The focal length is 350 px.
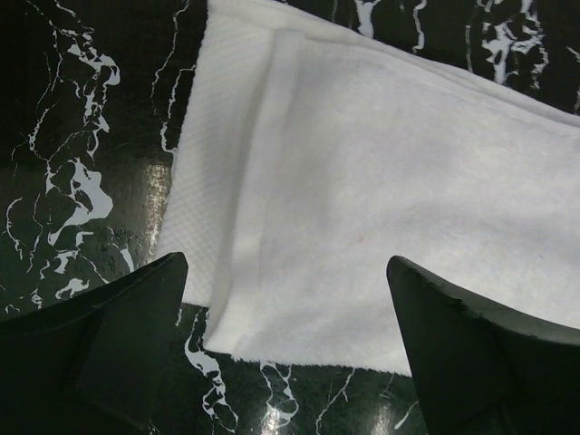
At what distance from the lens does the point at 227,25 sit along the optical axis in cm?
21.2

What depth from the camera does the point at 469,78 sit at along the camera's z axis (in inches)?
9.38

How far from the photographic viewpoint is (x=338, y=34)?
22.0 centimetres

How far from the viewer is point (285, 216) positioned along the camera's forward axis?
241 mm

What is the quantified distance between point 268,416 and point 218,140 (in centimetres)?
21.4

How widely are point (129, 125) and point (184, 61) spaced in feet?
0.171

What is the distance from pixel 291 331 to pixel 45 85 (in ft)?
0.692

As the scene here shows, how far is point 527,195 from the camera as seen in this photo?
0.263 meters

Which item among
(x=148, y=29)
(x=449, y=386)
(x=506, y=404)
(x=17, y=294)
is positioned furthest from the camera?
(x=17, y=294)

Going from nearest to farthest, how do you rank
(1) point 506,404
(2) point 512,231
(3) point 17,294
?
1. (1) point 506,404
2. (3) point 17,294
3. (2) point 512,231

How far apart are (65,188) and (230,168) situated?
104 millimetres

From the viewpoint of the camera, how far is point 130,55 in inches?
8.23

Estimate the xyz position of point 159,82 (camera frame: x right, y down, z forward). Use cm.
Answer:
(-8.0, -8.4, 21.4)

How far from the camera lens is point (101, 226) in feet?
0.748

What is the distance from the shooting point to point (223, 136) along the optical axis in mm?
226

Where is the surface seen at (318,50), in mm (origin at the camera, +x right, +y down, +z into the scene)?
(17, -107, 221)

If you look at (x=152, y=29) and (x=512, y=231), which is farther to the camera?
(x=512, y=231)

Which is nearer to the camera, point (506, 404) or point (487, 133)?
point (506, 404)

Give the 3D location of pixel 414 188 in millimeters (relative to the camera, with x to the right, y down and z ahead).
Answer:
(87, -23, 248)

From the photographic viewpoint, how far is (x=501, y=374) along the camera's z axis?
0.073 meters

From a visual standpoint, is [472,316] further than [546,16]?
No

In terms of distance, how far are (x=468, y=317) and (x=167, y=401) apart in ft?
0.818

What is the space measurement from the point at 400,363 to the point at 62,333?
230mm
